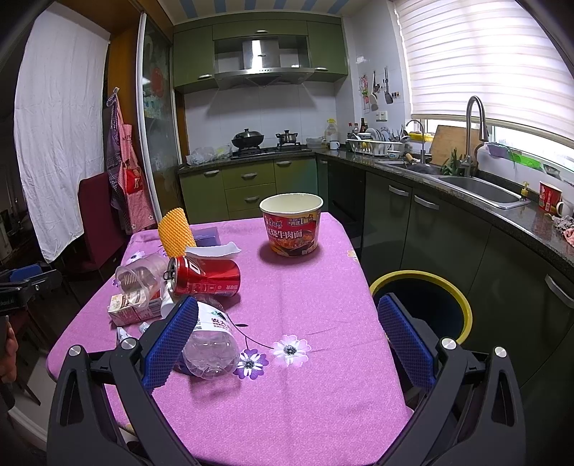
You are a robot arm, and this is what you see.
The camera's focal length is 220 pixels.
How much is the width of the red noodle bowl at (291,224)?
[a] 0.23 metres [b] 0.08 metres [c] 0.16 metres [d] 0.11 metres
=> [d]
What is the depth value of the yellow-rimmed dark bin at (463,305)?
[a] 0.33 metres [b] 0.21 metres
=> [a]
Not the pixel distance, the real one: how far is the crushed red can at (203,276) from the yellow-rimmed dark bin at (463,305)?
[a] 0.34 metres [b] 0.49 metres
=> [b]
